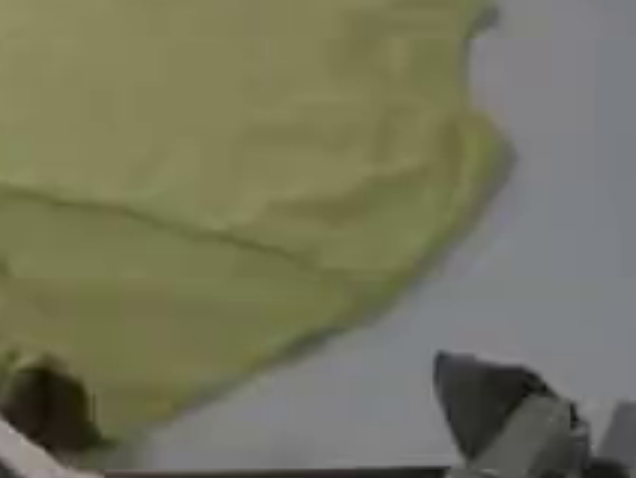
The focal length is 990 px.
Q: Which is further into the scene, pixel (192,249) or pixel (58,22)?
A: pixel (58,22)
Q: Please compute the straight-line distance between pixel (135,336) and pixel (58,22).
A: 19.8 cm
Q: Camera distance of pixel (258,100)?
A: 38.7 cm
